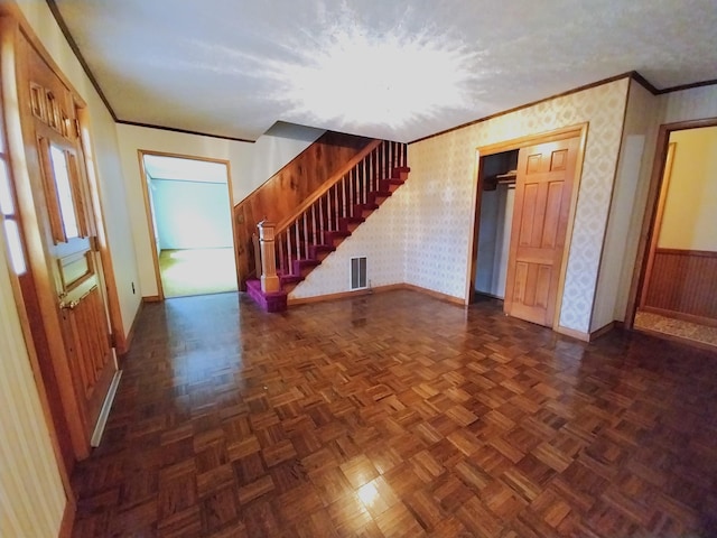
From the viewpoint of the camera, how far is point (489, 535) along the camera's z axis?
1154 mm

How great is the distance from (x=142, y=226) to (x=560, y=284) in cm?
521

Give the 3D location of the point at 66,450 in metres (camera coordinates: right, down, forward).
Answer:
(-1.43, 0.89, 1.41)

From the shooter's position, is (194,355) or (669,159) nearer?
(194,355)

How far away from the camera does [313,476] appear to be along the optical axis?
141 cm

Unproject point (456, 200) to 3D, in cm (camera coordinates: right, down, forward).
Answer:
(136, -96, 401)

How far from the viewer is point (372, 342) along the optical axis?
2.89 metres

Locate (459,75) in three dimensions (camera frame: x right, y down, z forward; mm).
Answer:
(857, -1633, 2436)

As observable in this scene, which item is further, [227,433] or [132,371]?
[132,371]

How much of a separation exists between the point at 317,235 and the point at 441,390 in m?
2.93

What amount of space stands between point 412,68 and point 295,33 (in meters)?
0.97

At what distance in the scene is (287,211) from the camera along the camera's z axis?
5105 millimetres

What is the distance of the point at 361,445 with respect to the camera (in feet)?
5.26

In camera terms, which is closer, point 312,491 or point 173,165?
point 312,491

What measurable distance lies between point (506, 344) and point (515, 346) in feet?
0.26

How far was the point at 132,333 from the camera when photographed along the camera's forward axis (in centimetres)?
298

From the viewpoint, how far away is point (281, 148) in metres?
4.87

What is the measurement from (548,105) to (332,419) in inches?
139

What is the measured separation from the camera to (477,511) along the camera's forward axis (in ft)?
4.09

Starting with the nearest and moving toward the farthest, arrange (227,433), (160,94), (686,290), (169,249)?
1. (227,433)
2. (160,94)
3. (686,290)
4. (169,249)

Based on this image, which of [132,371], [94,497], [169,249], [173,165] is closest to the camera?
[94,497]

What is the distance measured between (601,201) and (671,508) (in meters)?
2.36

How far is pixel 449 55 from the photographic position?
2125 millimetres
